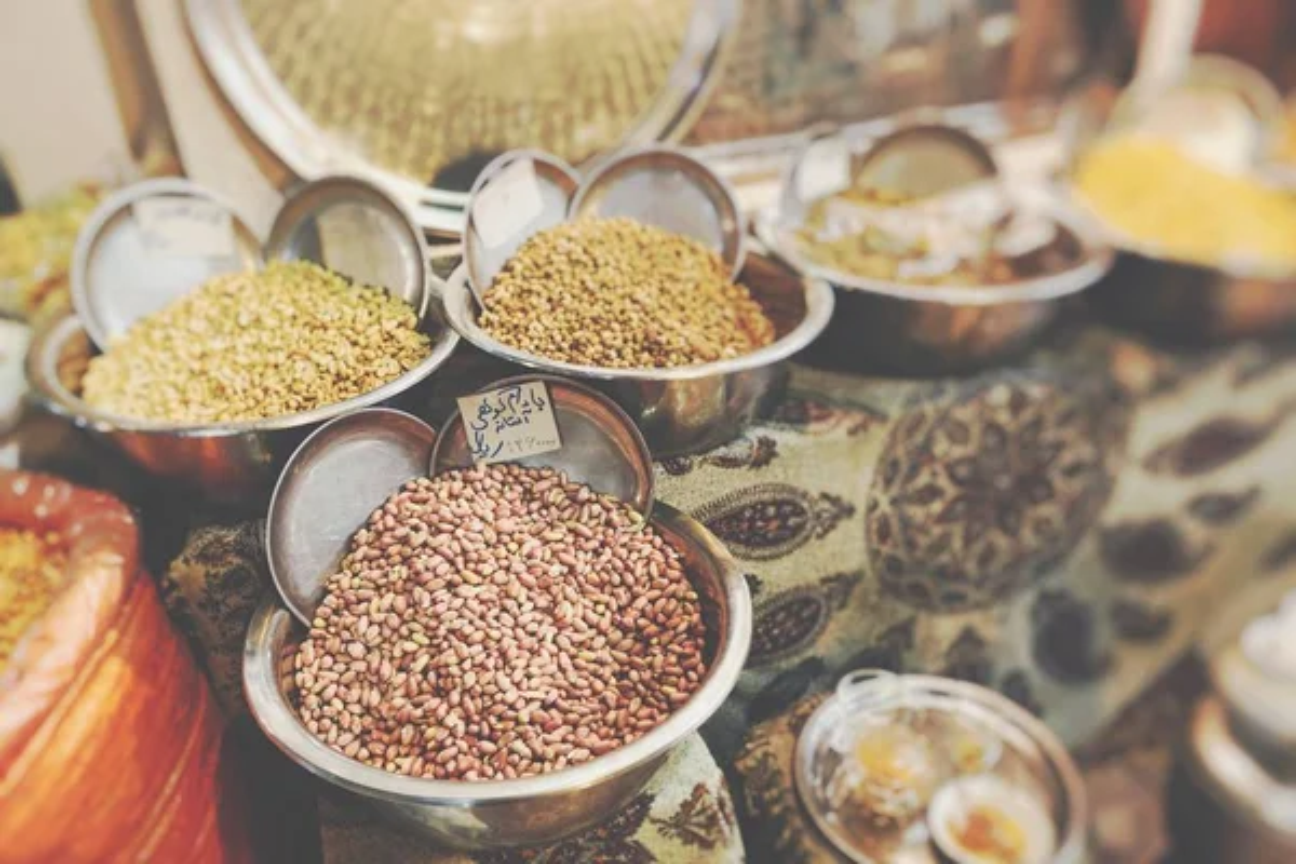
Comparing the metal lid at pixel x=579, y=448 and the round metal dish at pixel x=530, y=793, the more distant object is the metal lid.
Of the price tag at pixel x=510, y=422 and the spot at x=219, y=260, the one with the larger depth is the spot at x=219, y=260.
From where the picture was taken, the bowl of yellow lentils at pixel x=247, y=351 is about 74.0 cm away.
The camera sees the spot at x=1042, y=374 at a depth of 95.3 cm.
The distance from the camera to the spot at x=677, y=627 is 64.8 cm.
The distance between the lens and the spot at x=435, y=662 is 61.7 cm.
Taking depth into account, the round metal dish at pixel x=530, y=793 and the price tag at pixel x=510, y=422 are 24.7 cm apart.
